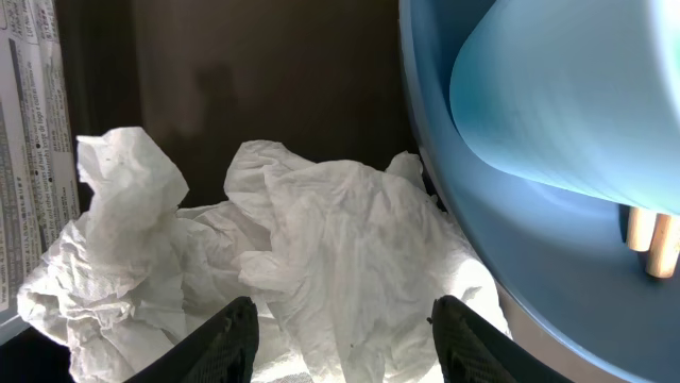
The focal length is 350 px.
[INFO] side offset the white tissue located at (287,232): left 1.6 cm
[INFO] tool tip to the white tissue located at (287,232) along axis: 1.9 cm
